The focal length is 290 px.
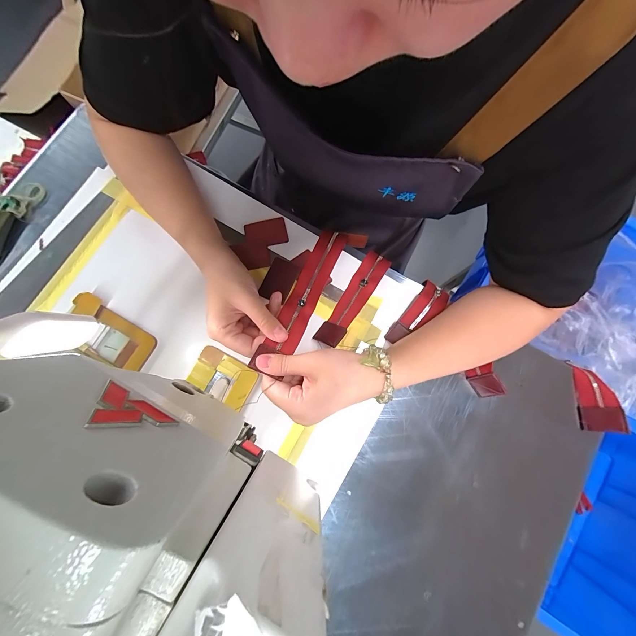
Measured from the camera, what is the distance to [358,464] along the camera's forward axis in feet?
1.024

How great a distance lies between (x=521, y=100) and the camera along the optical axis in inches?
7.14

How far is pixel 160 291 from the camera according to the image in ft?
1.140

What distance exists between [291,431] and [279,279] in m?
0.177

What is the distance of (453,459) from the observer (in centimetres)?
31.9

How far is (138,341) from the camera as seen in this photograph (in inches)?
13.01

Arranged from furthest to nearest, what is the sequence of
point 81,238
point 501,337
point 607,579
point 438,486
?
point 607,579, point 81,238, point 438,486, point 501,337

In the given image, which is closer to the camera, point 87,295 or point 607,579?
point 87,295

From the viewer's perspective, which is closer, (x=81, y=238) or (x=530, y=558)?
(x=530, y=558)

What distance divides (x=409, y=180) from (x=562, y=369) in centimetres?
28.2

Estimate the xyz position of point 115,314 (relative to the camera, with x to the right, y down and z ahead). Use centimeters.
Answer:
(-23.7, -0.4, 33.5)

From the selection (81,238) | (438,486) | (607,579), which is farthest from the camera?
(607,579)

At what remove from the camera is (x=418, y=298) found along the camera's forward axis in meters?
0.337

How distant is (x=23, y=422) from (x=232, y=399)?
23.1 cm

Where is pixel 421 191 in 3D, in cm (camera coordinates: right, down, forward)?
(10.3, -12.5, 28.3)

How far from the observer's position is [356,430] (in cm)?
31.9

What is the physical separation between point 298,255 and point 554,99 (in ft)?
0.833

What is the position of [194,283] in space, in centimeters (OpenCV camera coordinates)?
(-15.3, -4.2, 35.2)

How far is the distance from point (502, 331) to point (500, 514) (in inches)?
7.96

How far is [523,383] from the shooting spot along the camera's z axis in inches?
13.05

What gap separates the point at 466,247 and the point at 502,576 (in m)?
1.239

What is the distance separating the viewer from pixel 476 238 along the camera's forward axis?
1.251m

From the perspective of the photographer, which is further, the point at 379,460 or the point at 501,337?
the point at 379,460
